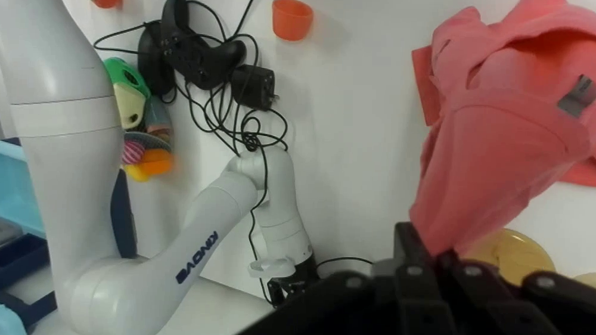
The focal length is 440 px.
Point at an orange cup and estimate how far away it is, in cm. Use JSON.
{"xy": [292, 12], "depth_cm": 62.4}
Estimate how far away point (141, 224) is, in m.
1.026
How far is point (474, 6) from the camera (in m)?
0.550
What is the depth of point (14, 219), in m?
1.022
